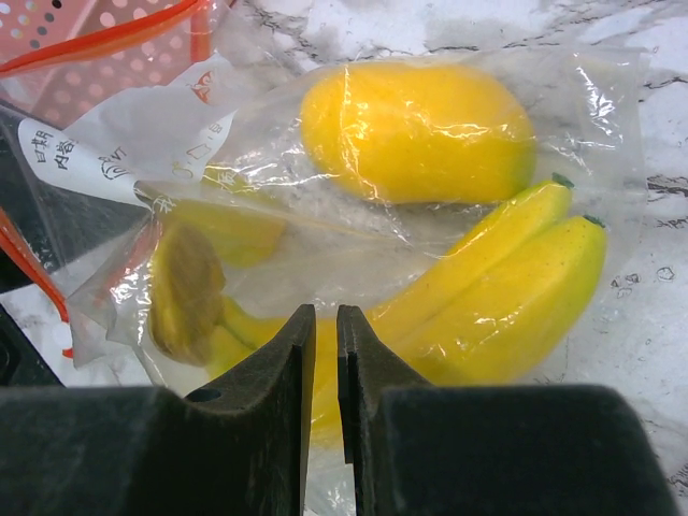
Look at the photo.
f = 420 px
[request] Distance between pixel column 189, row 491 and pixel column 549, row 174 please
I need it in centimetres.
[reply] It's about 21 centimetres.
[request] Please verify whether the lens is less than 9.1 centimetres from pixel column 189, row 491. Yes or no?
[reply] yes
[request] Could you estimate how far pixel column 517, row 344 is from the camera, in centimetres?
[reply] Pixel column 517, row 344 sits about 15 centimetres away.
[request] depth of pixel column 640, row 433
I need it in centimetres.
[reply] Approximately 3 centimetres.
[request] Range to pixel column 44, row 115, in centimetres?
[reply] I'd estimate 27 centimetres.
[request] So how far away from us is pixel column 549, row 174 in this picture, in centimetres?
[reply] Close to 20 centimetres.
